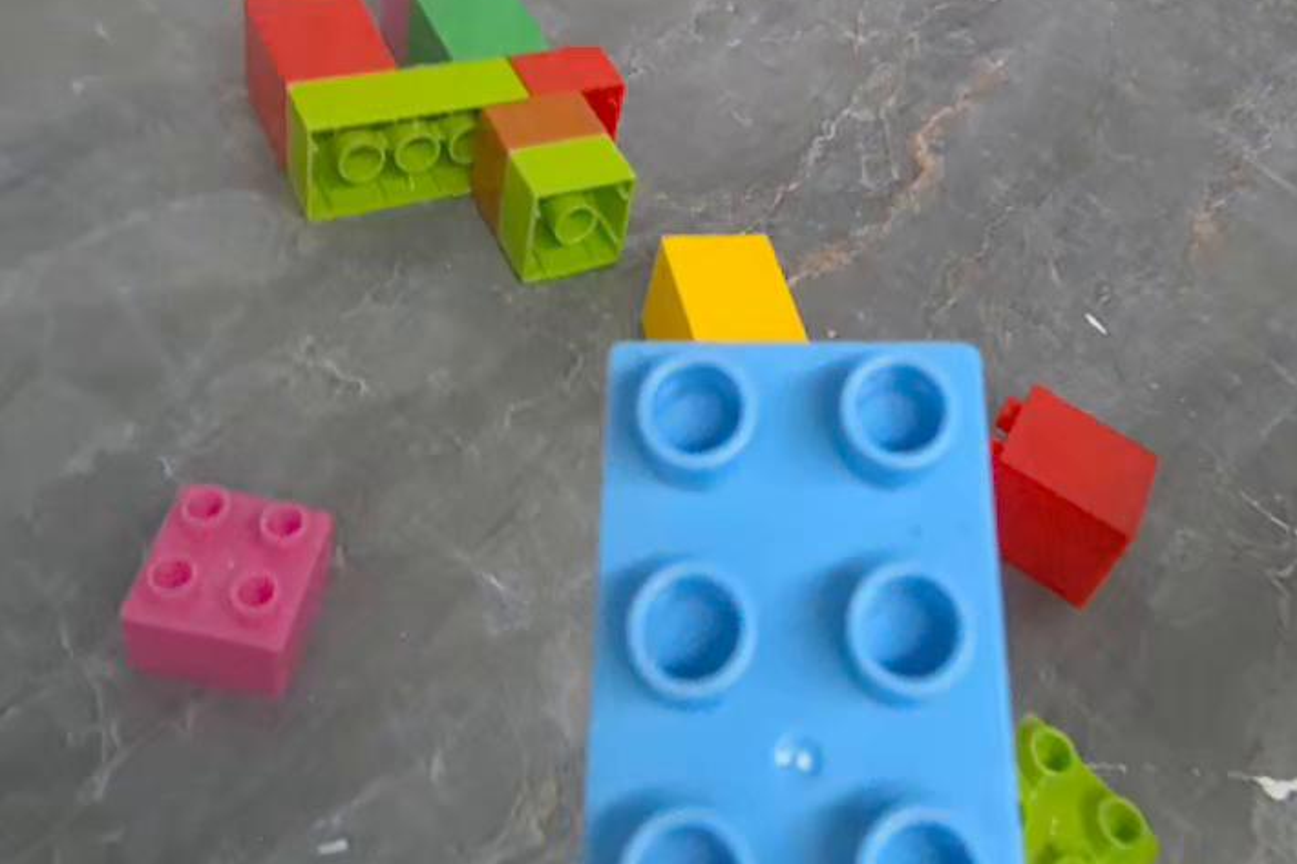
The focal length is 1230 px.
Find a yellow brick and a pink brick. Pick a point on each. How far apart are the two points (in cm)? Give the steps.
Yellow brick: at (713, 298), depth ≈ 32.7 cm
Pink brick: at (238, 563), depth ≈ 25.6 cm
Difference in the image plane ≈ 10.7 cm
Depth difference = 32.7 − 25.6 = 7.1 cm
Straight-line distance = √(difference in the image plane² + depth difference²) = √(10.7² + 7.1²) = 12.8 cm
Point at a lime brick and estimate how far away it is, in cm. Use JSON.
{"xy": [1089, 846], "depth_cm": 22.3}
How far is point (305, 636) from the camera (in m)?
0.269
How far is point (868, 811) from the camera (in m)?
0.088
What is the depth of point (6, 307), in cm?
30.3
